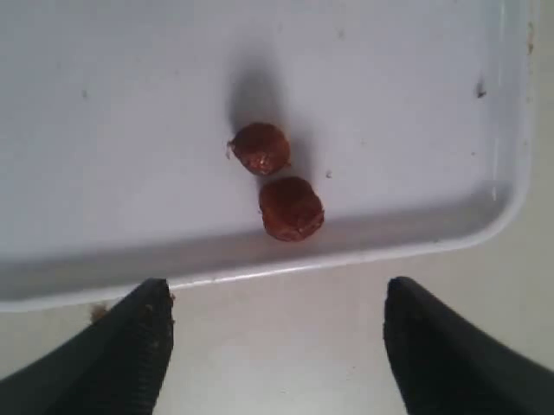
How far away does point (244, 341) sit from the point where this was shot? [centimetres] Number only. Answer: 21.5
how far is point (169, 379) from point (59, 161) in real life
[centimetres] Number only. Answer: 12.0
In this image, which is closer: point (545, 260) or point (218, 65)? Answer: point (218, 65)
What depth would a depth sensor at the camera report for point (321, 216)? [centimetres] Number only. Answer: 17.6
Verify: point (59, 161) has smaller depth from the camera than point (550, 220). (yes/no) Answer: yes
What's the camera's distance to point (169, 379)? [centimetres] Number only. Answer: 21.7
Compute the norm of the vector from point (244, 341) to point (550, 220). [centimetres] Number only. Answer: 16.1
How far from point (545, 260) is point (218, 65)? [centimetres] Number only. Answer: 18.5
